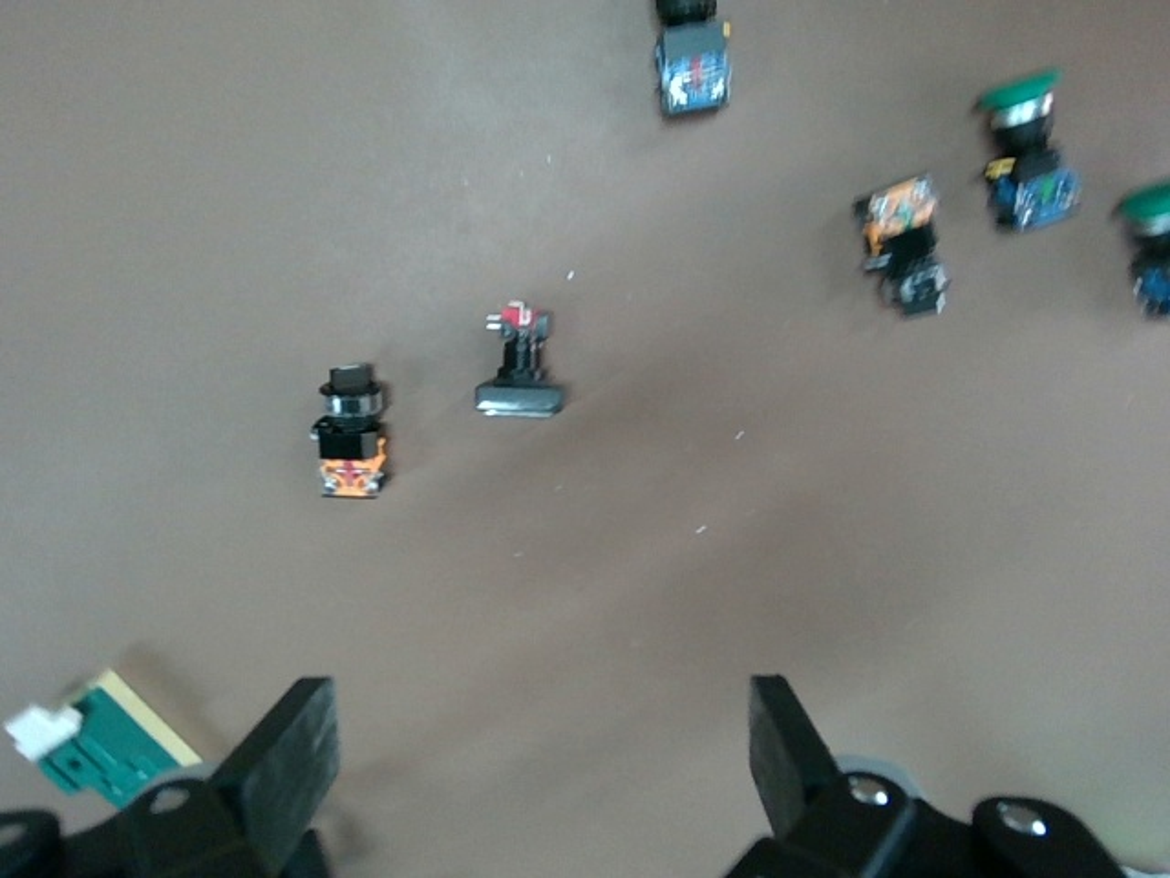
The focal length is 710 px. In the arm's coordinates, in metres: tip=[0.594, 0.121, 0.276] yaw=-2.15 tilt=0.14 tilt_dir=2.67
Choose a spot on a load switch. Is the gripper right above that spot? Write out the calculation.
Load switch: at (95, 745)
Where the gripper would land: (559, 422)
Offset right in the image ≈ -0.296 m
Offset up in the image ≈ -0.192 m
Image right, in the arm's axes = (cos(yaw), sin(yaw)) = (cos(-2.15), sin(-2.15)) = (-0.547, -0.837)
Image up, in the arm's axes = (-sin(yaw), cos(yaw)) = (0.837, -0.547)
Move = offset right × image right + offset up × image up = -0.296 × (-0.547, -0.837) + (-0.192) × (0.837, -0.547) = (0.001, 0.353) m
Target = tip + move = (0.594, 0.121) + (0.001, 0.353) = (0.595, 0.474) m
Distance to move = √(0.001² + 0.353²) = 0.353 m
Lined up (within 0.02 m)? 0.353 ≥ 0.02, so no
